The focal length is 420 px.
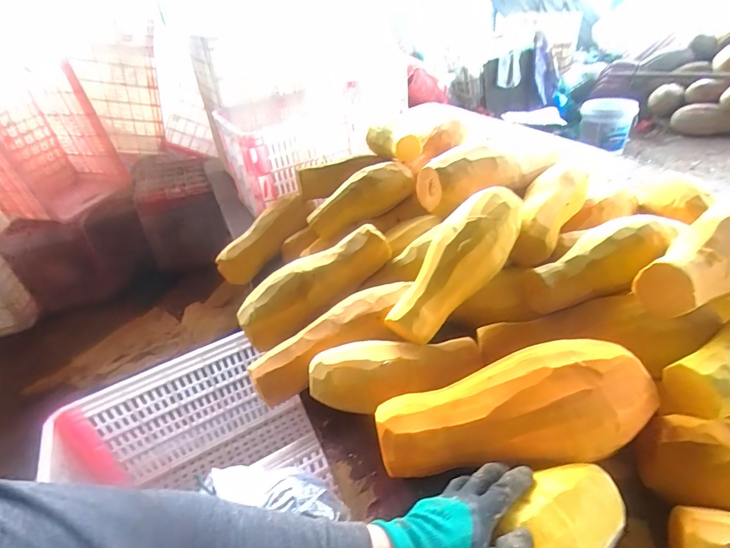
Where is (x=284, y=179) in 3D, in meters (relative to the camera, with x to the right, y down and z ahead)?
(-0.219, -0.256, 1.125)

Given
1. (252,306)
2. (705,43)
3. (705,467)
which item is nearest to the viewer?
(705,467)

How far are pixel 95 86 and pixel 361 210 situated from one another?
135.2cm

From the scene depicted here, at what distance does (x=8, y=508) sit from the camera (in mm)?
243

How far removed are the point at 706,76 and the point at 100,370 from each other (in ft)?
9.81

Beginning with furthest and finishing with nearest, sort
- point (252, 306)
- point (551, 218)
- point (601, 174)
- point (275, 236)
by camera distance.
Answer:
1. point (601, 174)
2. point (275, 236)
3. point (252, 306)
4. point (551, 218)

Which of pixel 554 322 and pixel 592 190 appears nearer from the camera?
pixel 554 322

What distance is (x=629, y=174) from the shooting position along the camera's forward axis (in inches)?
46.34

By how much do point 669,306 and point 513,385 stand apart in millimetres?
226

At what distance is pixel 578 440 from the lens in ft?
1.53

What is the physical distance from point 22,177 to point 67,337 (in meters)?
0.60

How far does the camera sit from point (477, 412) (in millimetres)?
504

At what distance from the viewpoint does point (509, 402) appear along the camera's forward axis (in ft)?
1.62

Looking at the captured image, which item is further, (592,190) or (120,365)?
(120,365)

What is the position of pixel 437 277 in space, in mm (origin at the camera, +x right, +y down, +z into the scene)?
(108, 6, 624)

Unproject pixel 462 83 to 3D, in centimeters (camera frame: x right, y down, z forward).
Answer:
(50.9, -98.9, 216.0)

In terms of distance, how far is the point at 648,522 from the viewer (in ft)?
1.56

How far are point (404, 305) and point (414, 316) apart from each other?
0.03m

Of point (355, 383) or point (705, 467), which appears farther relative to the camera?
point (355, 383)

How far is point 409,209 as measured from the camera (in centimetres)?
96.4

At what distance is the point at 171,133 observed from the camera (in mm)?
1860

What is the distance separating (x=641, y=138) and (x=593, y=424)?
7.275 ft

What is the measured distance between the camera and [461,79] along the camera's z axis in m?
2.15
